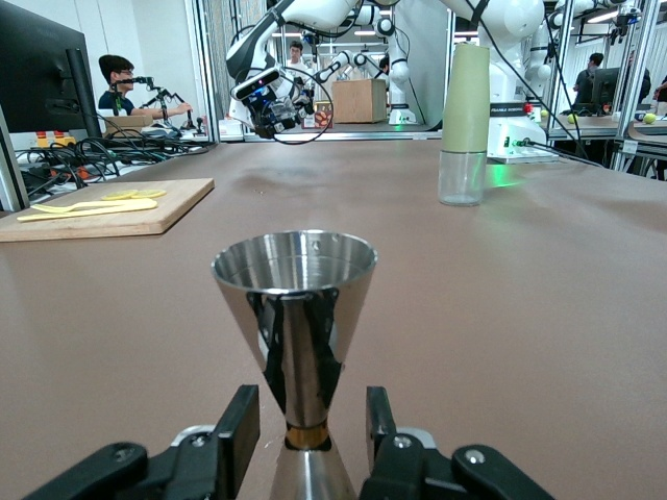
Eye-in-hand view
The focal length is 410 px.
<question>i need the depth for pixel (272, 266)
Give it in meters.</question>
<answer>0.128</answer>
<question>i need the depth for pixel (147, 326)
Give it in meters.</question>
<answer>0.309</answer>
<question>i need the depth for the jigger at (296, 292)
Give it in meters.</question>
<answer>0.095</answer>
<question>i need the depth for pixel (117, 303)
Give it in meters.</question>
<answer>0.346</answer>
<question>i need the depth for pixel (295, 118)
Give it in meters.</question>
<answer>0.890</answer>
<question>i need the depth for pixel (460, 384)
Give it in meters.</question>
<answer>0.238</answer>
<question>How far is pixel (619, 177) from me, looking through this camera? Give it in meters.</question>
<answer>0.835</answer>
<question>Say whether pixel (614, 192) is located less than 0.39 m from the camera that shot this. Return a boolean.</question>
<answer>False</answer>
